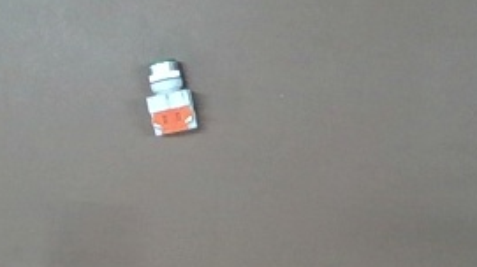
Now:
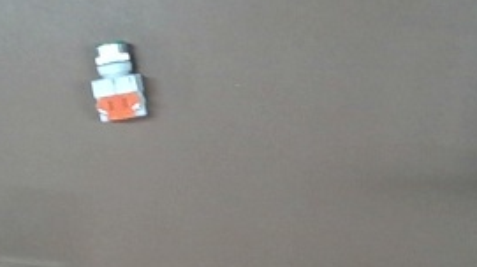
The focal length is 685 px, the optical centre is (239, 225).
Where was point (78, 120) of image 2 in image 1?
[133, 135]
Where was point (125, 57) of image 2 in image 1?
[176, 73]
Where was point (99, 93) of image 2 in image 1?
[153, 109]
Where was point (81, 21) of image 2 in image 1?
[134, 43]
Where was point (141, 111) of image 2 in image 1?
[193, 124]
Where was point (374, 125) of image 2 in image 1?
[412, 128]
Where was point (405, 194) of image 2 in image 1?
[446, 192]
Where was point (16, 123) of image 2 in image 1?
[73, 142]
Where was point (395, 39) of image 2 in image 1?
[428, 46]
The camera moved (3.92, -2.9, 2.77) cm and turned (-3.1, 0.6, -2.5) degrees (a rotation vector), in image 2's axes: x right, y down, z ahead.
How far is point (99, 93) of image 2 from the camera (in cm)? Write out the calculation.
Same point in image 1: (153, 109)
Lens distortion: small
With the camera's turn undone = (153, 109) rotated by (3.1, -0.6, 2.5) degrees = (151, 66)
Disparity in x = 151 - 99 = 52 px
Pixels from centre = 151 - 239 = -88 px
Depth = (focal length × move right - pixels from centre × move ahead) / disparity = (685 × 3.92 - (-88) × 2.77) / 52 = (2685.2 - (-243.76)) / 52 = 2928.96 / 52 = 56.3 cm
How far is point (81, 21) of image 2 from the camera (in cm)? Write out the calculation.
Same point in image 1: (134, 43)
Lens distortion: small
With the camera's turn undone = (134, 43) rotated by (3.1, -0.6, 2.5) degrees = (134, -2)
Disparity in x = 134 - 81 = 53 px
Pixels from centre = 134 - 239 = -105 px
Depth = (focal length × move right - pixels from centre × move ahead) / disparity = (685 × 3.92 - (-105) × 2.77) / 53 = (2685.2 - (-290.85)) / 53 = 2976.05 / 53 = 56.2 cm
